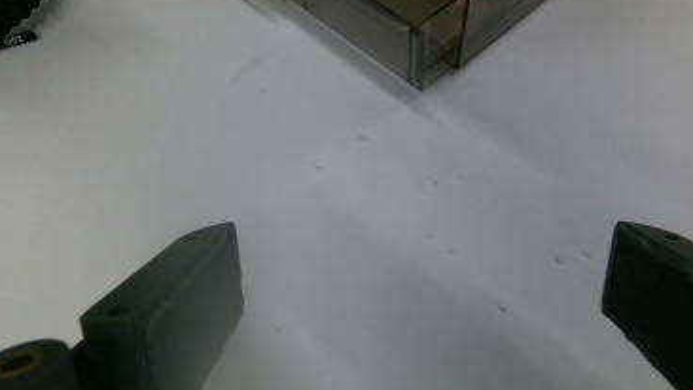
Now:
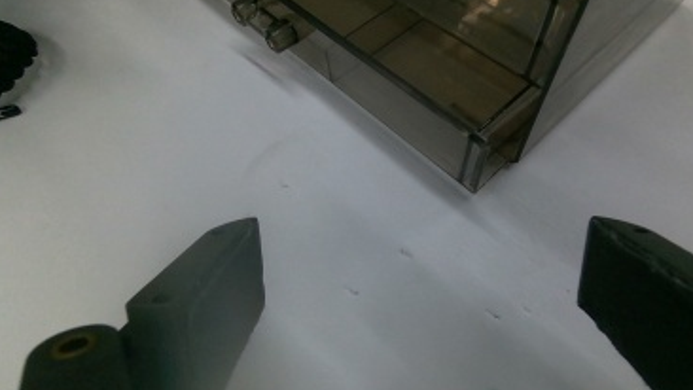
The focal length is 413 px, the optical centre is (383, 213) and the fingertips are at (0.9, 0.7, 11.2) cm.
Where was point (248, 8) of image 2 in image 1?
out of view
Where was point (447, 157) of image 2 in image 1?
[397, 58]
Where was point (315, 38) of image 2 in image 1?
out of view
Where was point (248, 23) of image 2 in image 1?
out of view
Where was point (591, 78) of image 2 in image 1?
out of view
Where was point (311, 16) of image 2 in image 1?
out of view
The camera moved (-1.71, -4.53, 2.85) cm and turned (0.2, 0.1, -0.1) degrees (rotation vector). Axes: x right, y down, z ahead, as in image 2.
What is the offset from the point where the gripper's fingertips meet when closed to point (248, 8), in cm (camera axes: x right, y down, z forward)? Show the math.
Same point in image 1: out of view, so can't triangulate
Depth ≈ 17.5 cm
Right of the camera = (x - centre x) × depth / focal length = (248 - 383) × 17.5 / 413 = -5.7 cm
Down from the camera = (y - centre y) × depth / focal length = (8 - 213) × 17.5 / 413 = -8.7 cm
Offset = (right, down, depth) - fingertips = (-5.7, -8.7, 17.5) - (0.9, 0.7, 11.2) = (-6.6, -9.4, 6.3) cm
Would closing now pinch that exact spot? no
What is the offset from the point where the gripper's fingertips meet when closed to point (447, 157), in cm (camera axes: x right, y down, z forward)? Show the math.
Same point in image 1: (397, 58)
Lens distortion: small
With the camera's turn undone = (397, 58) rotated by (-0.2, -0.1, 0.1) degrees = (397, 60)
Parallax in y = 60 - 157 = -97 px
Pixels from centre = 60 - 213 = -153 px
Depth = (focal length × move down - pixels from centre × move ahead) / parallax = (413 × (-4.53) - (-153) × 2.85) / (-97) = (-1870.89 - (-436.05)) / (-97) = -1434.84 / (-97) = 14.8 cm
Right of the camera = (x - centre x) × depth / focal length = (447 - 383) × 14.8 / 413 = 2.3 cm
Down from the camera = (y - centre y) × depth / focal length = (157 - 213) × 14.8 / 413 = -2.0 cm
Offset = (right, down, depth) - fingertips = (2.3, -2.0, 14.8) - (0.9, 0.7, 11.2) = (1.4, -2.7, 3.6) cm
Would closing now pinch that exact spot? no
